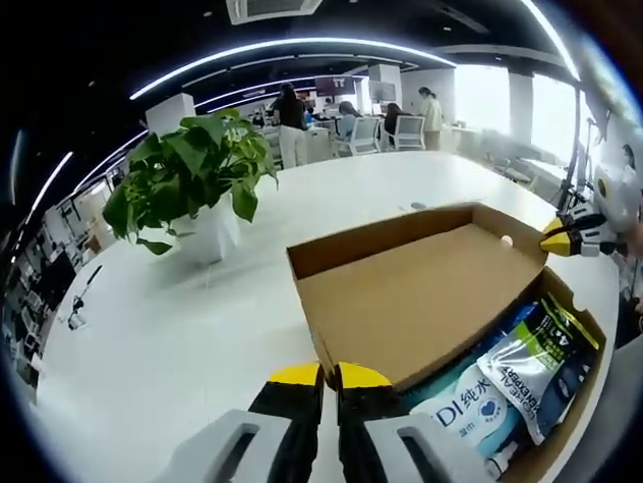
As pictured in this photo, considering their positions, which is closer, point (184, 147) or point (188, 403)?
point (188, 403)

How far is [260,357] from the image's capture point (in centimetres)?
23.1

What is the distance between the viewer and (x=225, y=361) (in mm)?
228

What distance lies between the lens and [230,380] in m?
0.20

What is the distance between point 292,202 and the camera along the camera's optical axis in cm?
59.5

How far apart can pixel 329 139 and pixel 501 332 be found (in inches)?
117.54

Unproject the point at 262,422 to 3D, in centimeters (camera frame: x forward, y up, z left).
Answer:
(5.0, -5.8, 2.0)

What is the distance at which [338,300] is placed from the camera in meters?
0.20

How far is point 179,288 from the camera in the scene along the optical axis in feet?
1.18

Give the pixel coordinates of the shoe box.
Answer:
(549,462)

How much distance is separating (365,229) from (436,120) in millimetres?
3569

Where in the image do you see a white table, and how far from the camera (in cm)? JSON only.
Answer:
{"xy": [177, 335], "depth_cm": 26.6}

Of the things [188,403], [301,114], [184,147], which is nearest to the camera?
[188,403]

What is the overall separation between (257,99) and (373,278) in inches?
259.50

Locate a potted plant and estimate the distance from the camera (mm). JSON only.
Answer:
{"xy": [193, 176], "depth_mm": 236}

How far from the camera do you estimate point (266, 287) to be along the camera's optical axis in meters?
0.33

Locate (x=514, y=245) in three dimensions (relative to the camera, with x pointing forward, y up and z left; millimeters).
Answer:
(207, 4, -265)

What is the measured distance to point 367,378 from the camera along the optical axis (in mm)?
81

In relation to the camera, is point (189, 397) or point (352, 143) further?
point (352, 143)

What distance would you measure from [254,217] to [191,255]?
0.679 feet
